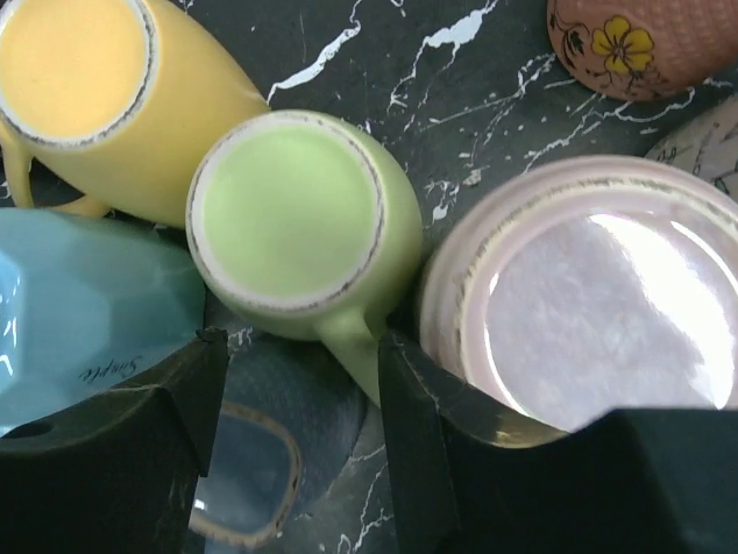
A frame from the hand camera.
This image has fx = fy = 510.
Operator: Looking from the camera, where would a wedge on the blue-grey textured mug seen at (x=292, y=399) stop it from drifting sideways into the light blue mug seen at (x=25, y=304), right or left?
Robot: left
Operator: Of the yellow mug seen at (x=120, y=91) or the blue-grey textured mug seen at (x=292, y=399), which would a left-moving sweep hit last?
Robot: the yellow mug
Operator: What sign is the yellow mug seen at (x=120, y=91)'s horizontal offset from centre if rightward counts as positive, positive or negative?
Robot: negative
